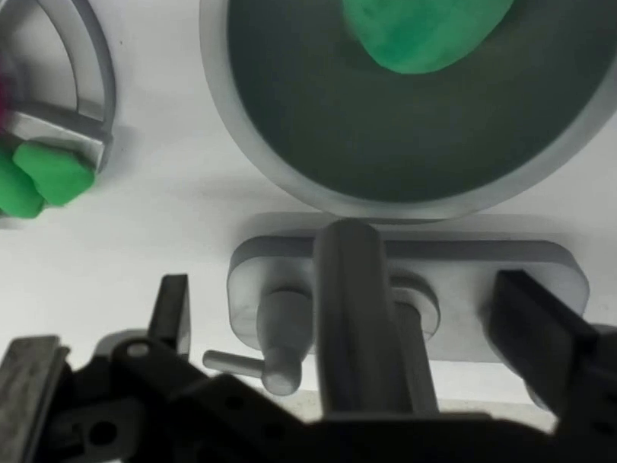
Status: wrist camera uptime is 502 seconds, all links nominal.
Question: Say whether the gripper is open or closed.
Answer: Open

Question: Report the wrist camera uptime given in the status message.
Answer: The wrist camera uptime is 502 seconds.

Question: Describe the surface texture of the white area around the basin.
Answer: Smooth and plain

Question: Less than 500 millimeters from the camera: is that where the small lever handle @ (281, 341) is?
Answer: Yes

Question: Distance of the spot at (542, 269) relative to the small lever handle @ (281, 341)? Roughly is fine. Tell me briefly.
Answer: They're about 109 millimeters apart.

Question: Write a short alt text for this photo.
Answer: Gripper above a grey faucet and basin

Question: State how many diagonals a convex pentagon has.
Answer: A convex pentagon has five diagonals.

Question: what is distance of the sink @ (441, 151) to the camera
Roughly is fine. Tell me briefly.
Answer: That's 231 millimeters.

Question: What distance is the spot at (179, 457) from the camera at? Roughly is fine. Tell me briefly.
Answer: Estimated at 95 millimeters.

